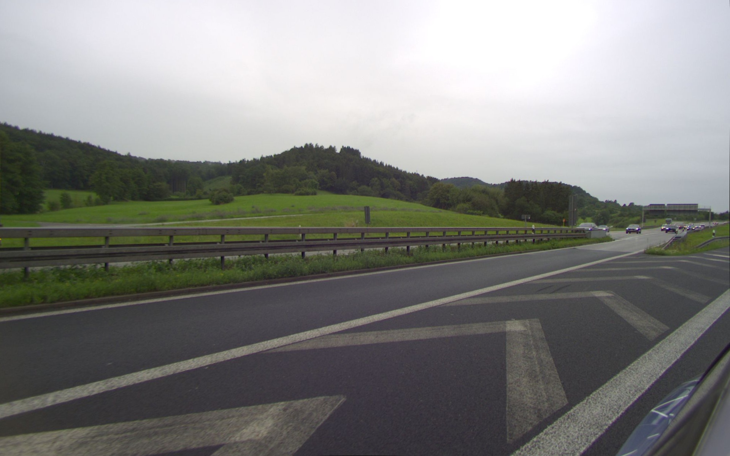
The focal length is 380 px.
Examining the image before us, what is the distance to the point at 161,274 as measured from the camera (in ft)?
27.7

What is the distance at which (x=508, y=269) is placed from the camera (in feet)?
40.7

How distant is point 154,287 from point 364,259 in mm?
6183

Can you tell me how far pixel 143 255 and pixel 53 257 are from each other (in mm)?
1605

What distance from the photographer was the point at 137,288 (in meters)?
7.74

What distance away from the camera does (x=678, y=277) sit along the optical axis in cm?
1092

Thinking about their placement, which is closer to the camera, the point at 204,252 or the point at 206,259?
the point at 204,252

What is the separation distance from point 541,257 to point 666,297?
29.4ft

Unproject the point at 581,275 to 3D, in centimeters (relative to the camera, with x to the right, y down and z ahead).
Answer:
(661, 148, 1128)

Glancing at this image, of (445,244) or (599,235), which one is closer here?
(445,244)

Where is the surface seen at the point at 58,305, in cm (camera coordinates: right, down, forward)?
(-537, 140, 673)

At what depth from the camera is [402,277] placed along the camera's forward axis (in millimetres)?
10116

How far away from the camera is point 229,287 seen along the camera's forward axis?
8878 millimetres

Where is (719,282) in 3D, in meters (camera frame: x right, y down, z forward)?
(9.39, 1.48, 9.86)

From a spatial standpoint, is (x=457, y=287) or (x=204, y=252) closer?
(x=457, y=287)

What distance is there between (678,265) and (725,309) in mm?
9020

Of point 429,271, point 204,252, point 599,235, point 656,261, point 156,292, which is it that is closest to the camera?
point 156,292

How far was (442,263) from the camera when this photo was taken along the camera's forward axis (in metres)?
13.8

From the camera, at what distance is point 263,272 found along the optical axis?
9.64 meters

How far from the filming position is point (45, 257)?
7448 millimetres

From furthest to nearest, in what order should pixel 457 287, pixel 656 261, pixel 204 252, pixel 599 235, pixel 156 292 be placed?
pixel 599 235 > pixel 656 261 > pixel 204 252 > pixel 457 287 > pixel 156 292

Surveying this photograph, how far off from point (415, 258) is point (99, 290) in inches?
384

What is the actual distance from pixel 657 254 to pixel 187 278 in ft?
71.5
